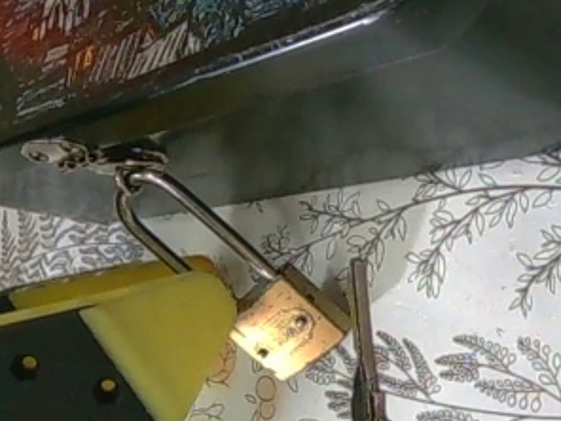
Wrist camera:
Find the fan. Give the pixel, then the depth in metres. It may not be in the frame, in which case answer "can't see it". can't see it
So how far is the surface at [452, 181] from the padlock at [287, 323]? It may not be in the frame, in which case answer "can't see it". roughly 0.06 meters
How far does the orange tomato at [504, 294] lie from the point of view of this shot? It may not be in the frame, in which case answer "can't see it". can't see it
